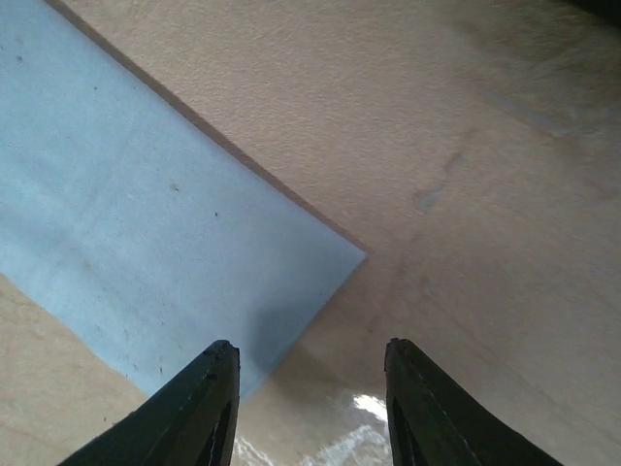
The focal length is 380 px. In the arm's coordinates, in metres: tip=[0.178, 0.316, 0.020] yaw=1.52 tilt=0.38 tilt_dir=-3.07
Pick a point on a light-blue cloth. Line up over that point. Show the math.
Light-blue cloth: pixel (139, 232)
Spot straight below the gripper: (315, 345)
Offset right in the picture ~ -0.050 m
Offset up in the picture ~ 0.032 m
Picture right, in the arm's axes = (cos(yaw), sin(yaw)) = (cos(1.52), sin(1.52)) = (0.051, 0.999)
Picture up, in the arm's axes = (-sin(yaw), cos(yaw)) = (-0.999, 0.051)
Move = offset right * picture right + offset up * picture up = -0.050 * (0.051, 0.999) + 0.032 * (-0.999, 0.051) = (-0.035, -0.048) m
New position = tip + move = (0.178, 0.316) + (-0.035, -0.048) = (0.143, 0.268) m
Distance to move = sqrt((-0.035)**2 + (-0.048)**2) = 0.059 m
Lined up to begin with (within 0.02 m)? 0.059 >= 0.02, so no
